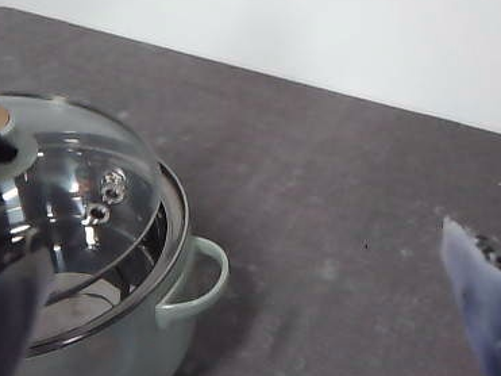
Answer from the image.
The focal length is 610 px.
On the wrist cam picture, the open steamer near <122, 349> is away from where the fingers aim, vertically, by 0.203 metres down.
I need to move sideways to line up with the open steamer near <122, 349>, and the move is 0.084 metres left.
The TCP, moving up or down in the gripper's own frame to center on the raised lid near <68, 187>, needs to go 0.165 metres down.
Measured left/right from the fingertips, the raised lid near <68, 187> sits 0.159 metres left.
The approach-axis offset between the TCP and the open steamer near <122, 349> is 0.202 metres.
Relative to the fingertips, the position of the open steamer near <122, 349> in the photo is lower.
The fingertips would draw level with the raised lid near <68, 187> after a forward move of 0.358 metres.
